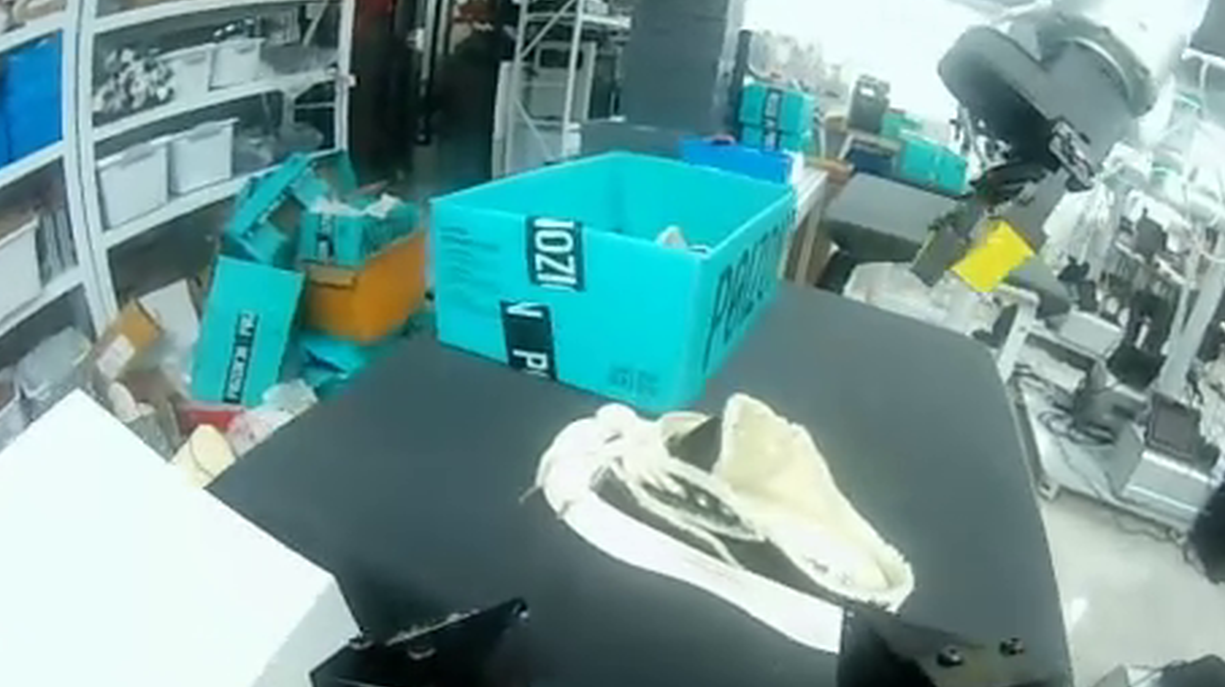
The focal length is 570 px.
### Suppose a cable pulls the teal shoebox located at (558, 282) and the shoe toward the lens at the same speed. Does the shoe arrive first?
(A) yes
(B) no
A

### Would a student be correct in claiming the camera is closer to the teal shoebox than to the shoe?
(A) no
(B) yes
A

